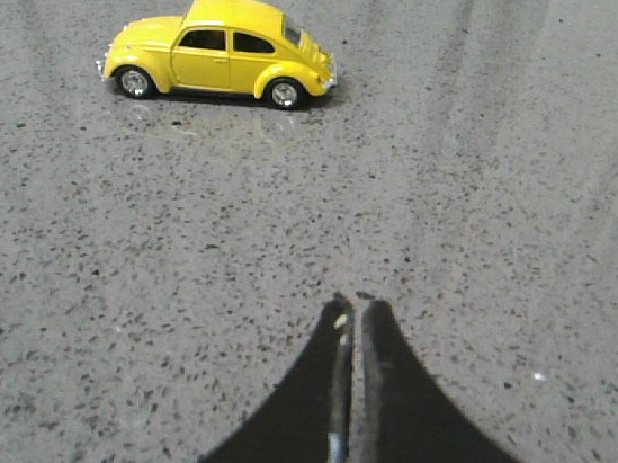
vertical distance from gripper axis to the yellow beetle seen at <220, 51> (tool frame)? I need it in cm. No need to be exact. 4 cm up.
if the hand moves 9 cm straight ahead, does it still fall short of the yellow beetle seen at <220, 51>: Yes.
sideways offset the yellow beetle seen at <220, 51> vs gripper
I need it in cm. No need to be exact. 6 cm to the left.
